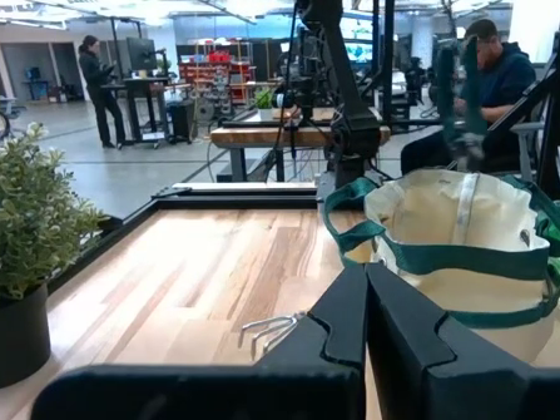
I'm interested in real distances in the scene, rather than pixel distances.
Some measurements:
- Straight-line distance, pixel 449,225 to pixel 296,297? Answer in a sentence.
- Going straight from pixel 449,225 to pixel 296,297 covers 21.4 cm.
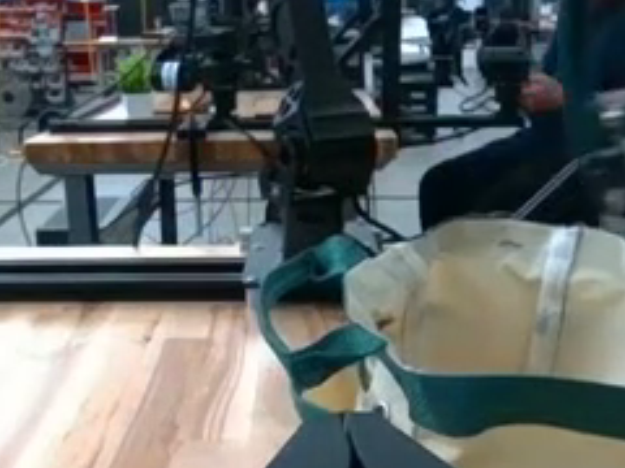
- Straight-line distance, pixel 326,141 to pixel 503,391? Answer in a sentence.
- Going straight from pixel 326,141 to pixel 503,391 covers 45.7 cm.
